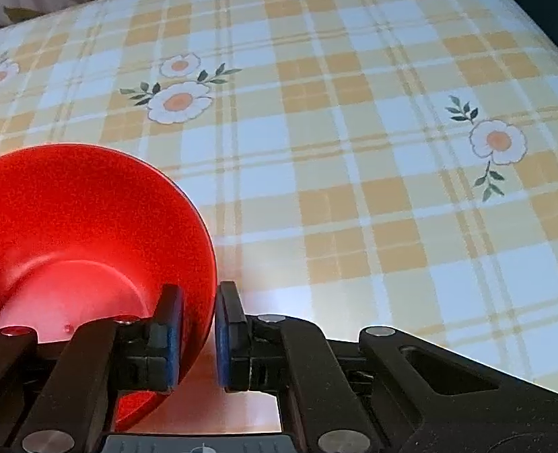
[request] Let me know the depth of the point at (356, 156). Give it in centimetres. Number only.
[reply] 24.5
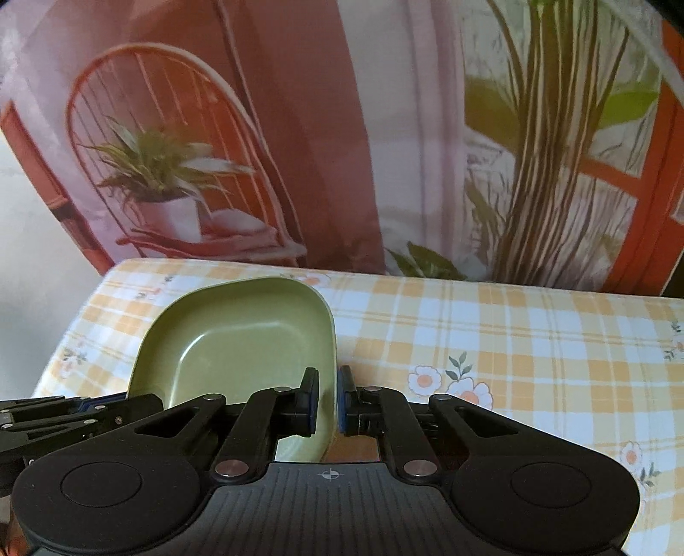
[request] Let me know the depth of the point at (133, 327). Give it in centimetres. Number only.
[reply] 34.6
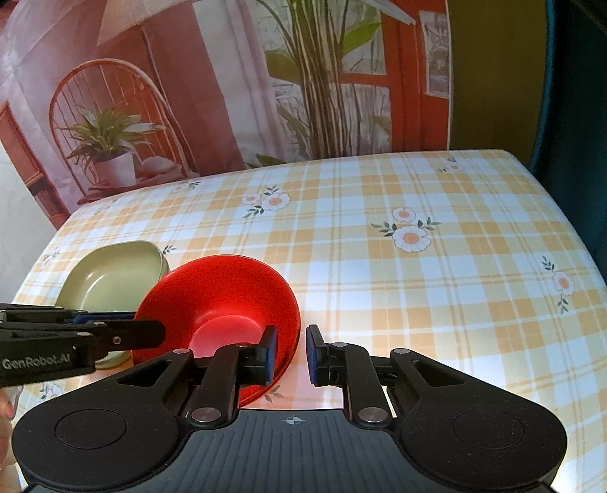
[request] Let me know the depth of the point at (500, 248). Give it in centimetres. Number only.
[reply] 23.7
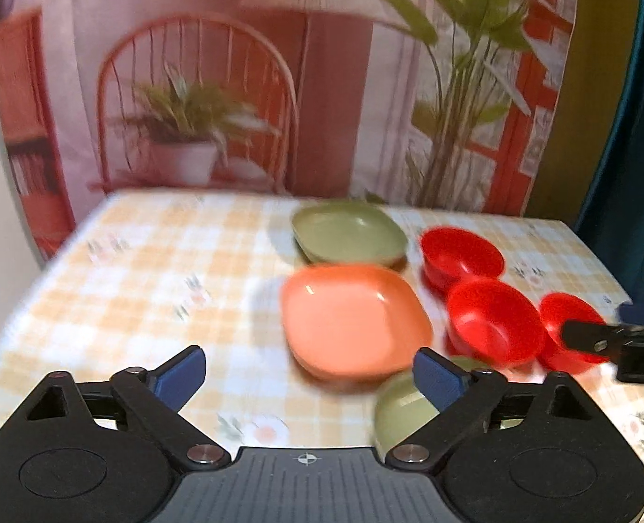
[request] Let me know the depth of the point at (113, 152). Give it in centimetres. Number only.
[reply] 62.4
